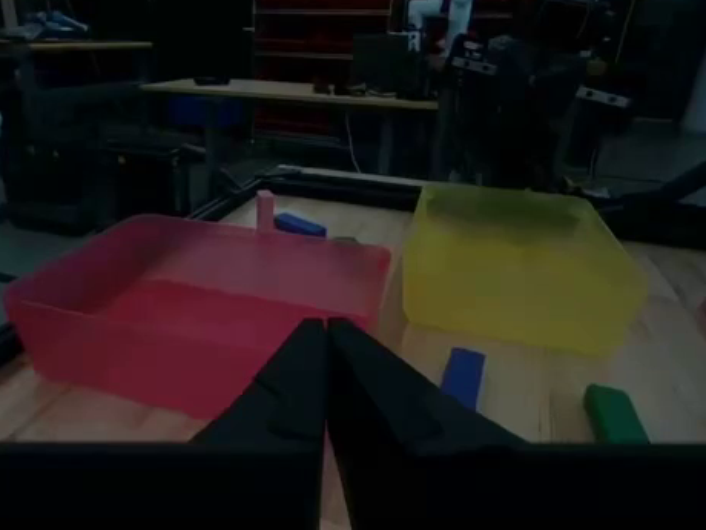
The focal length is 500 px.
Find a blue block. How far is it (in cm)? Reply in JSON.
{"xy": [465, 366], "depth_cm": 36.3}
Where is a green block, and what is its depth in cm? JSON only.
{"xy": [611, 414], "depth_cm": 31.9}
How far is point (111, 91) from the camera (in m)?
3.548
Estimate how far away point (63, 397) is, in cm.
34.1
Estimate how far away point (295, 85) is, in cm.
320.7
